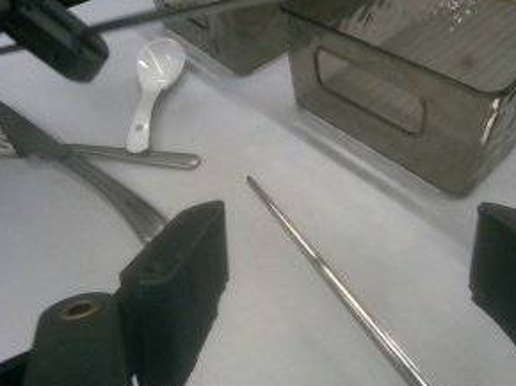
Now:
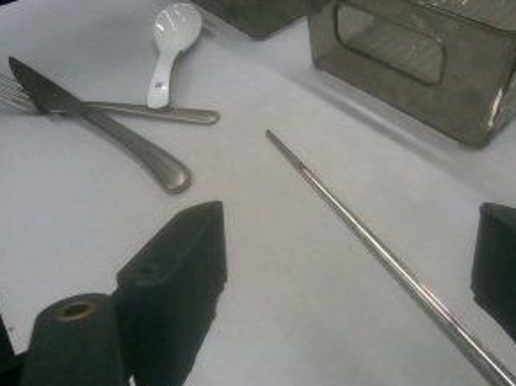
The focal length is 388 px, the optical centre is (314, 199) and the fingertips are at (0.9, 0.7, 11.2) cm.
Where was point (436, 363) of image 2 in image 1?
out of view
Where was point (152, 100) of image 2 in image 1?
[132, 144]
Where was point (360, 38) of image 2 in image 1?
[341, 80]
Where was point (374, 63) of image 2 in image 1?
[355, 108]
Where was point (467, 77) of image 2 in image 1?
[448, 129]
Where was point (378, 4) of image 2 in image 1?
[356, 54]
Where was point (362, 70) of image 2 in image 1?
[343, 112]
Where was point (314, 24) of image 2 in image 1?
[295, 65]
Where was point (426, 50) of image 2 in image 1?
[405, 100]
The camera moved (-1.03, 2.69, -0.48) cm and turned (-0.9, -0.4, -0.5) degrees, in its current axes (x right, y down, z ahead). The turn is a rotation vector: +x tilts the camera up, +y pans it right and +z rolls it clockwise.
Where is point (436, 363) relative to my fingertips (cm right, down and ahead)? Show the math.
Match in image 1: out of view, so can't triangulate
Estimated depth ≈ 16.4 cm
Right of the camera = (x - centre x) · depth / focal length = (436 - 314) · 16.4 / 388 = 5.2 cm
Down from the camera = (y - centre y) · depth / focal length = (363 - 199) · 16.4 / 388 = 6.9 cm
From the fingertips = (right, down, depth) - fingertips = (5.2, 6.9, 16.4) - (0.9, 0.7, 11.2) = (4.3, 6.2, 5.2) cm
Between the fingers? no
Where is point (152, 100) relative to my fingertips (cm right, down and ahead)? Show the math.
Match in image 1: (132, 144)
Lens distortion: small
Corrected for the turn = (132, 144) rotated by (0.9, 0.4, 0.5) degrees = (135, 136)
Disparity in y = 136 - 100 = 36 px
Pixels from centre = 136 - 199 = -63 px
Depth = (focal length · move down - pixels from centre · move ahead) / disparity = (388 · 2.69 - (-63) · (-0.48)) / 36 = (1043.72 - 30.24) / 36 = 1013.48 / 36 = 28.2 cm
Right of the camera = (x - centre x) · depth / focal length = (152 - 314) · 28.2 / 388 = -11.8 cm
Down from the camera = (y - centre y) · depth / focal length = (100 - 199) · 28.2 / 388 = -7.2 cm
From the fingertips = (right, down, depth) - fingertips = (-11.8, -7.2, 28.2) - (0.9, 0.7, 11.2) = (-12.7, -7.9, 17.0) cm
Between the fingers? no
